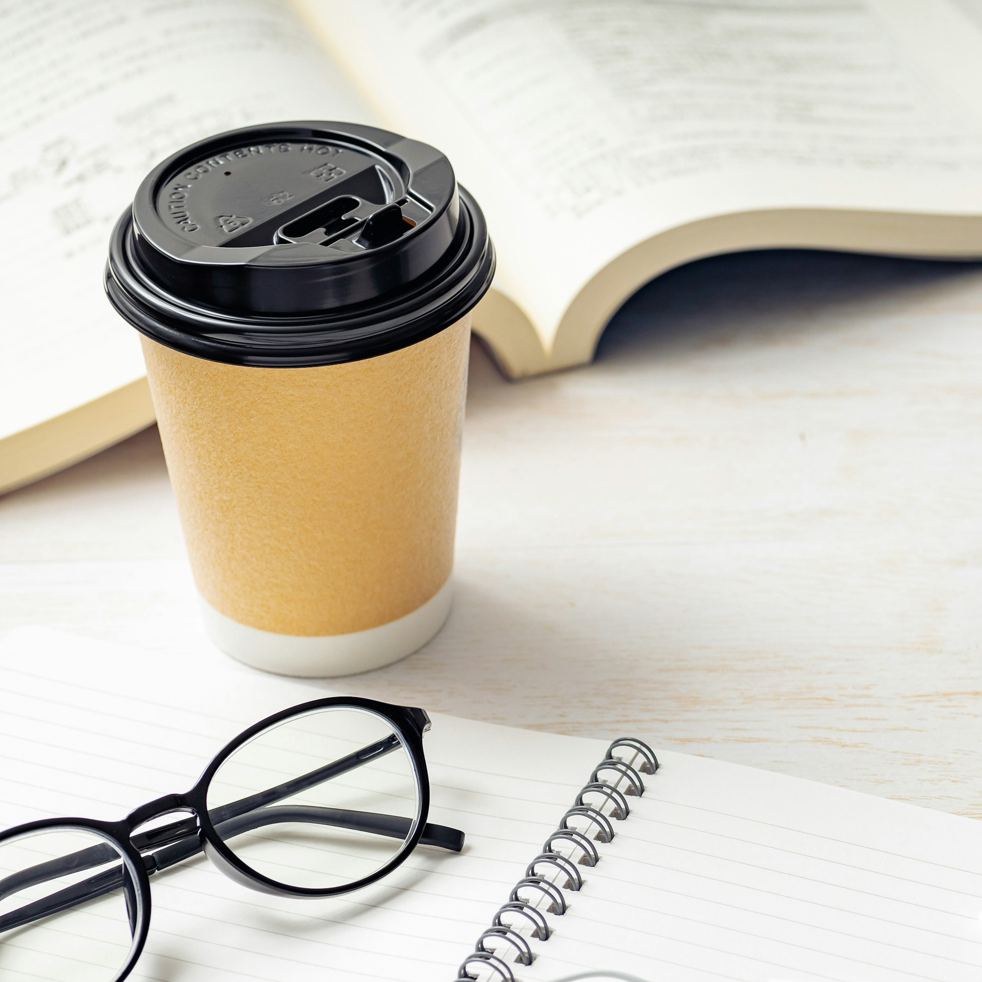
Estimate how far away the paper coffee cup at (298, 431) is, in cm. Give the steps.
Opposite edges: (298, 122), (298, 674)
Physical size ≈ 12.6 cm
Size in the image = 674 − 122 = 552 px
Focal length ≈ 3890 px
Distance = focal length × physical size / size in the image = 3890 × 12.6 / 552 = 88.8 cm
